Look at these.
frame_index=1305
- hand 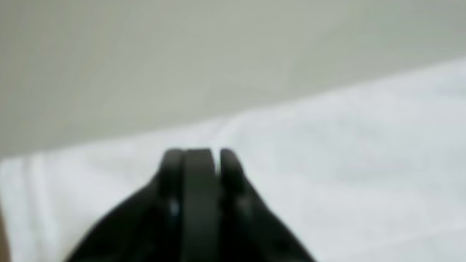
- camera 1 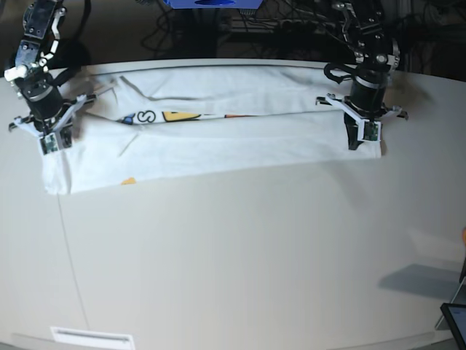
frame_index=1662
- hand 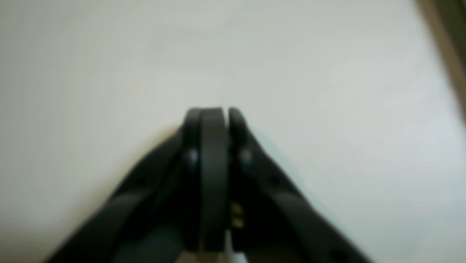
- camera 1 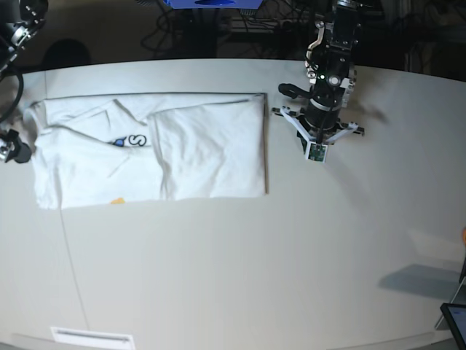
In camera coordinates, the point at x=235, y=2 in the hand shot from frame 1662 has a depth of one hundred fifty millimetres.
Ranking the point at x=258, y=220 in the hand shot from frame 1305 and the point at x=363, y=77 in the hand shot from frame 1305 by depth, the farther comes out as the point at x=363, y=77 in the hand shot from frame 1305.
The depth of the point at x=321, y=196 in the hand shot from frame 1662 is one hundred twenty-eight millimetres.
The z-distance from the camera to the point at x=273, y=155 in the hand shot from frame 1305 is one hundred eighty-six millimetres.
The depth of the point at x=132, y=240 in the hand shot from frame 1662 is sixty-nine millimetres.
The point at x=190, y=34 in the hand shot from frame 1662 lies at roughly one hundred fifty-one millimetres from the camera.
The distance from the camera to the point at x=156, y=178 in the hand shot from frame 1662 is eighty-six millimetres.
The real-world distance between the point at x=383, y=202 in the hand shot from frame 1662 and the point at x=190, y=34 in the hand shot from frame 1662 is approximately one hundred three millimetres.
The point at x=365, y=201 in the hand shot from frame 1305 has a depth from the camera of one hundred seventy-two millimetres.
